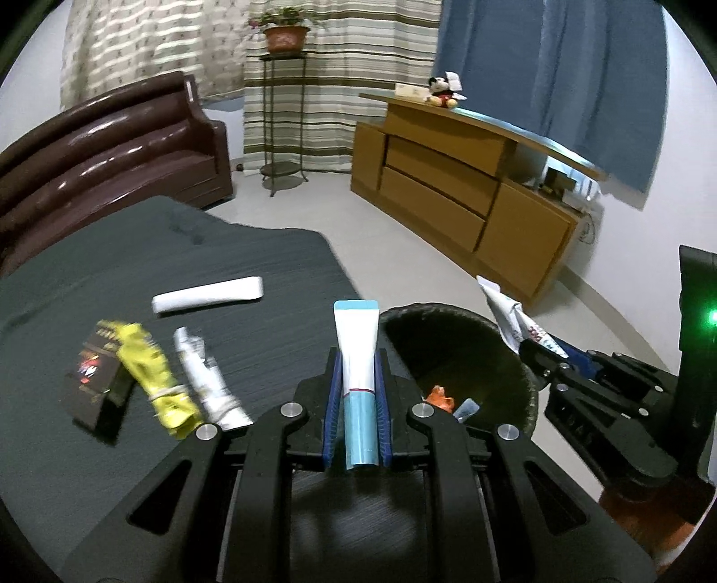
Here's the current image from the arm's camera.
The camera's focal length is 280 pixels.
distance from camera to the spot at (586, 363): 0.125 metres
distance from camera to the spot at (458, 187): 1.052 metres
distance from camera to the spot at (324, 406): 0.081 metres
distance from camera to the spot at (284, 58): 1.192 metres
distance from camera to the spot at (315, 279): 0.228 metres
